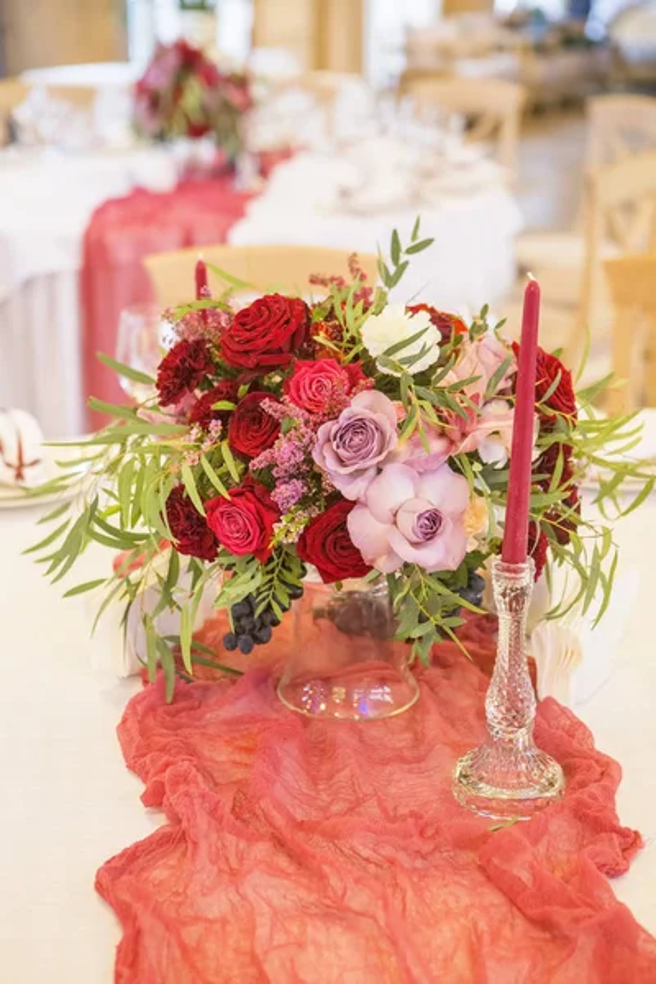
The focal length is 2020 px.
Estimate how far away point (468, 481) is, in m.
1.77
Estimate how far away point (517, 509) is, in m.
1.67
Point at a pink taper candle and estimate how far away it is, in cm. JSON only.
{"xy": [522, 435], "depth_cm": 165.7}
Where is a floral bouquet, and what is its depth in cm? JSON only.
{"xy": [340, 463], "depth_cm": 173.9}
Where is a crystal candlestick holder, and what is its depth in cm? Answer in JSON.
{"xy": [509, 719], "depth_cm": 175.9}
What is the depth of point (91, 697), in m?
1.99
